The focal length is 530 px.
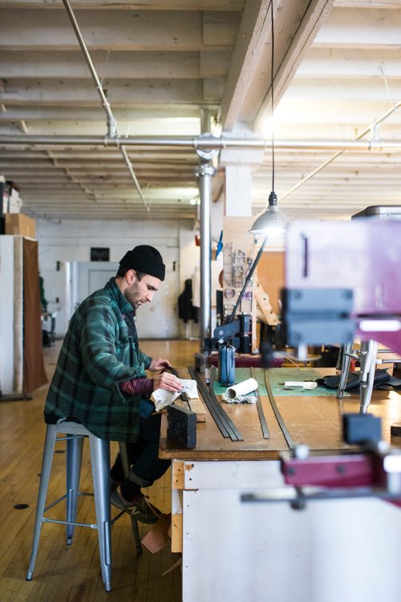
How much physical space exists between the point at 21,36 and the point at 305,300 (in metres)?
3.56

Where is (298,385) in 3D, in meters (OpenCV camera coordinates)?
(0.53, 0.46, 2.90)

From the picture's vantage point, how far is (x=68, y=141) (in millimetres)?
5070

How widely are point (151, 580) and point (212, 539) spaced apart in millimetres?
898

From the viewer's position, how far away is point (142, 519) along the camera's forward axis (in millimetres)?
2623

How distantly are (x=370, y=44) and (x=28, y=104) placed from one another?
308cm

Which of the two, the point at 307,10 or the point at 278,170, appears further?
the point at 278,170

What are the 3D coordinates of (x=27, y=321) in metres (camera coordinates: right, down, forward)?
(-2.07, 0.25, 6.39)

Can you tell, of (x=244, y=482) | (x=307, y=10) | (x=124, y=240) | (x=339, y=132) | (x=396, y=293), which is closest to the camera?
(x=396, y=293)

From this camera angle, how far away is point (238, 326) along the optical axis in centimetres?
378

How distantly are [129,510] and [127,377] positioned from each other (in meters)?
0.91

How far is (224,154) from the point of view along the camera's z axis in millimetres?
5578

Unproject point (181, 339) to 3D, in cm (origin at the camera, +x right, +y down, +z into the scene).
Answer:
(-47, 97, 1342)

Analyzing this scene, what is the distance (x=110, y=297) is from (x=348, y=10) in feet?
8.55

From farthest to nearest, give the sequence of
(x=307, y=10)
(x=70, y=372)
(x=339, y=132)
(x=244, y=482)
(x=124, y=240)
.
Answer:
1. (x=124, y=240)
2. (x=339, y=132)
3. (x=307, y=10)
4. (x=70, y=372)
5. (x=244, y=482)

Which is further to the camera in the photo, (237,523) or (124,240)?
(124,240)

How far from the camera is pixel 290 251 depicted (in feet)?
3.30

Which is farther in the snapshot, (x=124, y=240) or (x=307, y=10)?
(x=124, y=240)

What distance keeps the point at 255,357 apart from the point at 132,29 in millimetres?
2701

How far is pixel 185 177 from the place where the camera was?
8.19m

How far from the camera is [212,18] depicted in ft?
12.0

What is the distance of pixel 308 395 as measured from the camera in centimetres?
271

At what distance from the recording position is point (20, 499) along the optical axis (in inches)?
135
